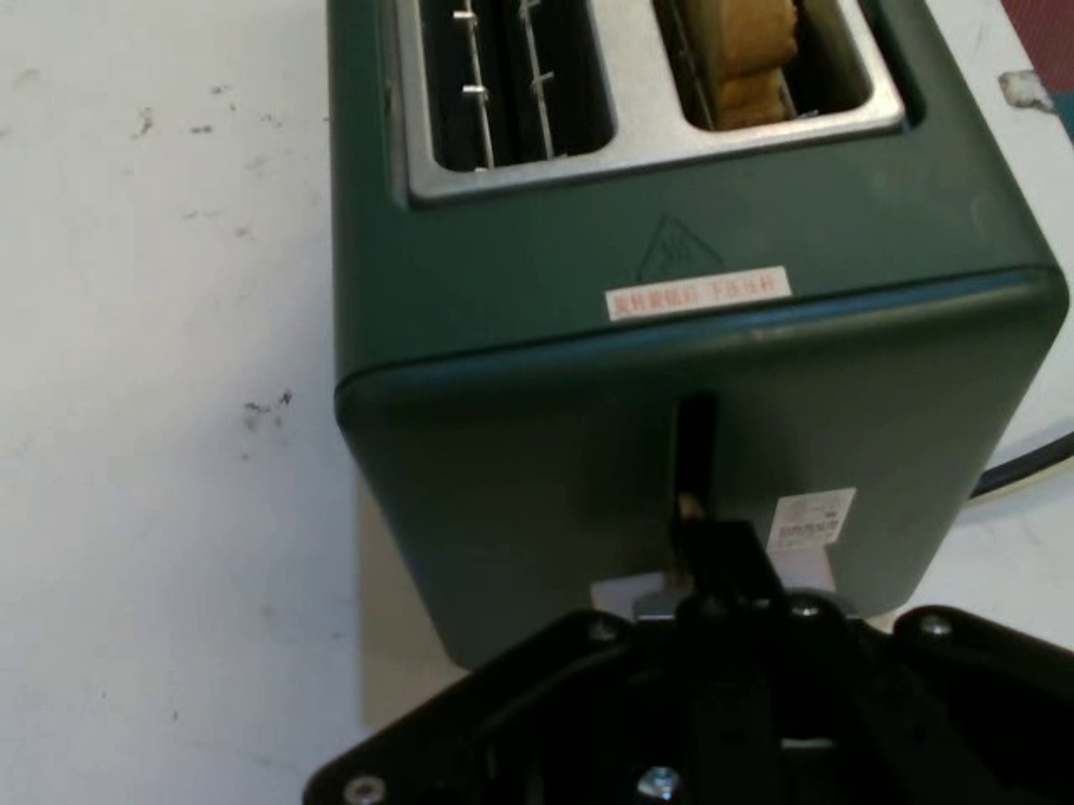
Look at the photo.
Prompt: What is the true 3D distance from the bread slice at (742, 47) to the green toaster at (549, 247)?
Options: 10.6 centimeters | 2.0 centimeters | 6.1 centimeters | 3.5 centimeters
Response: 6.1 centimeters

